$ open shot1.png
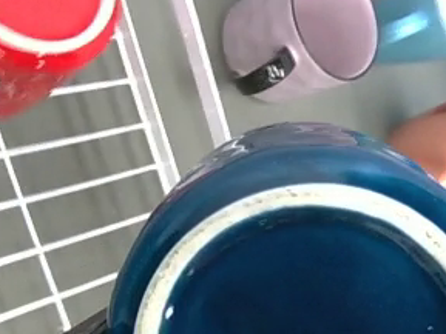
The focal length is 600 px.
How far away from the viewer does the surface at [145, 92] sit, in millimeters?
434 mm.
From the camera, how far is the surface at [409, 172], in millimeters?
110 mm.
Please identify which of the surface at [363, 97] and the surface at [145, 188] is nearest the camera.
The surface at [145, 188].
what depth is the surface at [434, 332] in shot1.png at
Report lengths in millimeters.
109 mm.
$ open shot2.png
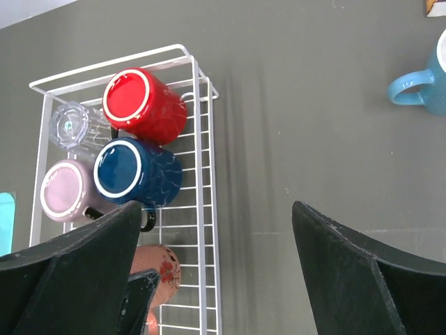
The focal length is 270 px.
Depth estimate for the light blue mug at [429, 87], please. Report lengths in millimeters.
288 mm.
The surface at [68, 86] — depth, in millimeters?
414 mm.
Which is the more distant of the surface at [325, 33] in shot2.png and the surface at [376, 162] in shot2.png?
The surface at [325, 33] in shot2.png.
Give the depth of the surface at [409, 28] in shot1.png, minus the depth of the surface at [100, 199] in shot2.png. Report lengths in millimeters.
141 mm.
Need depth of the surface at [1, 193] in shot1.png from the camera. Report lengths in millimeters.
366 mm.
